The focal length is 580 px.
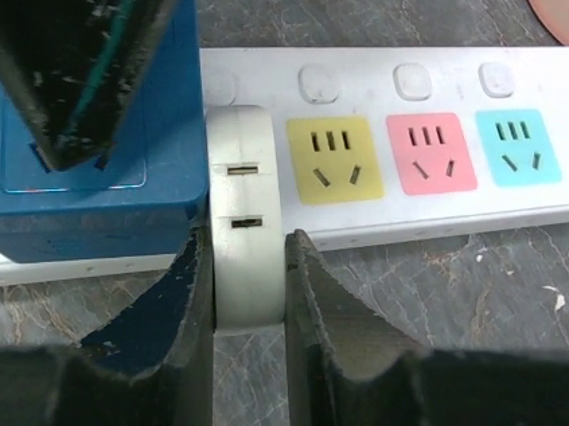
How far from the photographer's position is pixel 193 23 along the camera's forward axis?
0.145 metres

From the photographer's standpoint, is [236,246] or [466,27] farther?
[466,27]

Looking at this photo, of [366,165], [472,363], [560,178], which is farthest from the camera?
[560,178]

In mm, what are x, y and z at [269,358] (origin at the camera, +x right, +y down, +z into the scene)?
(-6, 54, 221)

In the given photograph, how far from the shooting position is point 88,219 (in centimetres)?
13.4

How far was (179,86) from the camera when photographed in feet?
0.457

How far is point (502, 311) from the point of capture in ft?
0.840

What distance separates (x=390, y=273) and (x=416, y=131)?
6.0 centimetres

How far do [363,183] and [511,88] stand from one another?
88mm

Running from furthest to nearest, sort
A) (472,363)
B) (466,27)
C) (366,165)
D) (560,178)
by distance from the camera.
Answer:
(466,27) > (560,178) > (366,165) > (472,363)

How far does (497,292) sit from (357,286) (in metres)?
0.065

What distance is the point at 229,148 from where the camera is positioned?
0.137 m

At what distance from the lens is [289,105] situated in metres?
0.218

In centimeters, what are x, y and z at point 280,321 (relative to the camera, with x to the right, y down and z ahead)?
(-0.1, 2.5, 13.6)

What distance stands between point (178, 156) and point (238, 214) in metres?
0.020

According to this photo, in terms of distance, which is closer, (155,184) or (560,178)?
(155,184)

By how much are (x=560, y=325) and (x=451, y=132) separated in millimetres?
101

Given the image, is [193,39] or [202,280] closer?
[202,280]

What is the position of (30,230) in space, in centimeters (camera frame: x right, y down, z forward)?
(-6.1, 0.4, 13.6)

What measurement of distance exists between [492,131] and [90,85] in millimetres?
186

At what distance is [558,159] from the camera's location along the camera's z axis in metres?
0.249

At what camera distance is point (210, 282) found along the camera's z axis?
0.105 metres

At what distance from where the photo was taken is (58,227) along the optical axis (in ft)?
0.452
